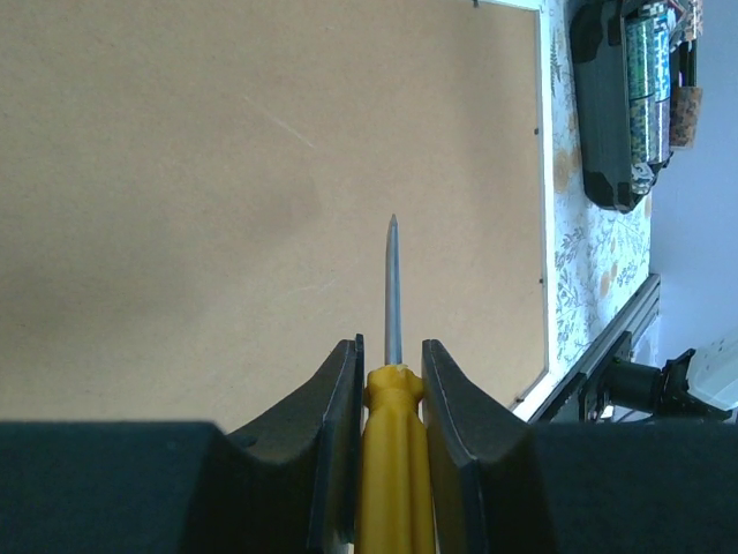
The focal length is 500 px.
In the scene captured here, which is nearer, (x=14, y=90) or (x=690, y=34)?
(x=14, y=90)

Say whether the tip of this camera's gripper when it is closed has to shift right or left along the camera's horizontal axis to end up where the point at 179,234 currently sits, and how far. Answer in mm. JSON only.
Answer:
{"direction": "left", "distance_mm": 78}

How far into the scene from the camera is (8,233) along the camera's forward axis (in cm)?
15.2

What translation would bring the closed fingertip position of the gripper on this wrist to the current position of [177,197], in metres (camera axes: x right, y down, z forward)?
(-0.077, -0.049, 0.037)

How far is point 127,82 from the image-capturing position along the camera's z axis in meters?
0.170

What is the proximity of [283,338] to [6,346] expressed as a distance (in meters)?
0.103

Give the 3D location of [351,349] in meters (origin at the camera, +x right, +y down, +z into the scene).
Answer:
(-0.004, 0.018, 0.128)

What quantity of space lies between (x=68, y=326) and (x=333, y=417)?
122mm

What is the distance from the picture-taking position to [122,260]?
0.175 metres

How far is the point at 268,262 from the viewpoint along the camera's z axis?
0.715 feet

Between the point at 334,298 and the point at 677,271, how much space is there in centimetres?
83.0

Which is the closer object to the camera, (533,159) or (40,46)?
(40,46)

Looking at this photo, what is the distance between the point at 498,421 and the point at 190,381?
0.154m

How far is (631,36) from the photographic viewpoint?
448 millimetres

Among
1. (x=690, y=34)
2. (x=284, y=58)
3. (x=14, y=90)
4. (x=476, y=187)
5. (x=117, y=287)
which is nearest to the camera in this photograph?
(x=14, y=90)

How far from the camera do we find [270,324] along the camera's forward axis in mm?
223

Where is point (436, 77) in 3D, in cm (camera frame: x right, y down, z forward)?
(4.0, -11.6, 28.8)

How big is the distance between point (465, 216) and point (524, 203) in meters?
0.093

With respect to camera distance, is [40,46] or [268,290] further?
[268,290]

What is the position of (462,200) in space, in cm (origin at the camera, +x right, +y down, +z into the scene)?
(6.2, -5.0, 32.3)

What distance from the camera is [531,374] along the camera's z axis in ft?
1.446

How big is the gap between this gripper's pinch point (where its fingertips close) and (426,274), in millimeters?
157

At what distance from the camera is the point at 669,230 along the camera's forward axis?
2.736 feet

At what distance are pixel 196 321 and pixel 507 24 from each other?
0.296 meters

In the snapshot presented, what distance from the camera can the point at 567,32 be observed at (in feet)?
1.526

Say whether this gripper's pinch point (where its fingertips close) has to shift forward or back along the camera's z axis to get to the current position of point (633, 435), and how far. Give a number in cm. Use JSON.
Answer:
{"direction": "back", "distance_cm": 11.7}

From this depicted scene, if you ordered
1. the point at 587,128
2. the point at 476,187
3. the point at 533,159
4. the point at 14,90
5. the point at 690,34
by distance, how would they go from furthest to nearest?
the point at 690,34 > the point at 587,128 > the point at 533,159 > the point at 476,187 > the point at 14,90
